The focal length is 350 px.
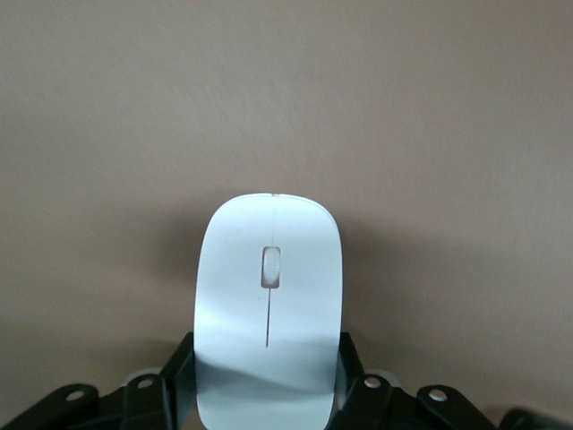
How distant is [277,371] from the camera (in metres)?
0.136

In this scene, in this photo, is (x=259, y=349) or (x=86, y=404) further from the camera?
(x=259, y=349)

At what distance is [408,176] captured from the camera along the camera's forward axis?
0.162 m

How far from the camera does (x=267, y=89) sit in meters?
0.155

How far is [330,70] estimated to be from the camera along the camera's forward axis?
0.154 meters

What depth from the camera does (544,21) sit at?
155mm

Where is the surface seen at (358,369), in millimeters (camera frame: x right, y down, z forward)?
(25, 54, 123)

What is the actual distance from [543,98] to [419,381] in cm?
14.9

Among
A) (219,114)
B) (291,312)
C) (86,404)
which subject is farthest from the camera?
(219,114)

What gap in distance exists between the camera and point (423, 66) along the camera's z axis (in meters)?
0.156

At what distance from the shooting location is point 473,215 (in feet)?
0.543

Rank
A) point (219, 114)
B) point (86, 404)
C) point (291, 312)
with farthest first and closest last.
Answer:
point (219, 114), point (291, 312), point (86, 404)

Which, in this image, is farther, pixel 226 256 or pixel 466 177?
pixel 466 177

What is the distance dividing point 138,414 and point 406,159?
14.2 cm

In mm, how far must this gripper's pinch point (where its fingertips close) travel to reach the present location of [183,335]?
42

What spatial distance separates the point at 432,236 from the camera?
0.166m

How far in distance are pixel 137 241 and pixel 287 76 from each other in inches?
4.03

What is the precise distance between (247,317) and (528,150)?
150 mm

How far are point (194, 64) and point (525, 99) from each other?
0.152m

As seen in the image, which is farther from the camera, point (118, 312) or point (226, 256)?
point (118, 312)

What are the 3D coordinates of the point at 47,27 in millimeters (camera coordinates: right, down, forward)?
(-104, -82, 148)

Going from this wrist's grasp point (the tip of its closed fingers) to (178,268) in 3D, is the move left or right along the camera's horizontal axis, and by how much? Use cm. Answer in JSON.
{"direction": "left", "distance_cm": 4.2}

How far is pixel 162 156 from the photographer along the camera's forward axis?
0.157 m

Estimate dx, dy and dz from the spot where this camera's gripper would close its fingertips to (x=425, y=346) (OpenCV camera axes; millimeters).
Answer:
(79, 2, 9)

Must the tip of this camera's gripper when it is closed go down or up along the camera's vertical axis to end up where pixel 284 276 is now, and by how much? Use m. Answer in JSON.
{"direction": "up", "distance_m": 0.040}

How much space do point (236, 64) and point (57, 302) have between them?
139 mm

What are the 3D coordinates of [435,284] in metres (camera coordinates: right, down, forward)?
(0.072, 0.032, 0.170)
